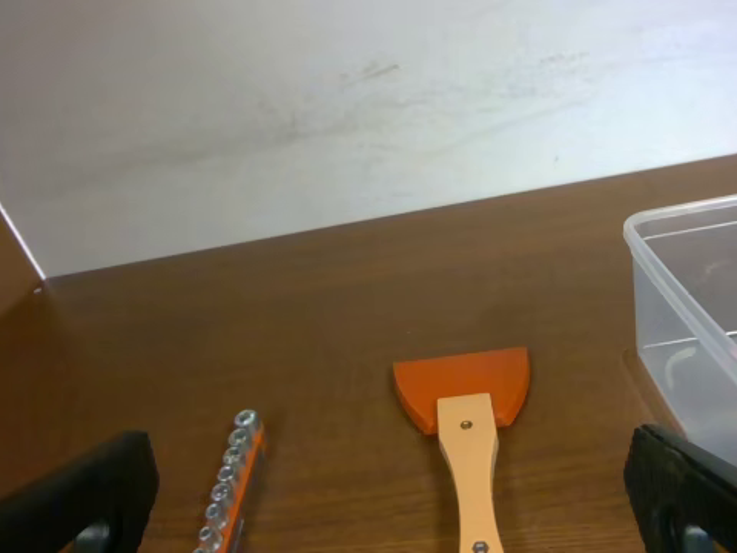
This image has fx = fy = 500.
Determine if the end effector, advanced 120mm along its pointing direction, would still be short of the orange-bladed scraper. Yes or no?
yes
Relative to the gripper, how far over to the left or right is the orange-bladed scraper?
43mm to the right
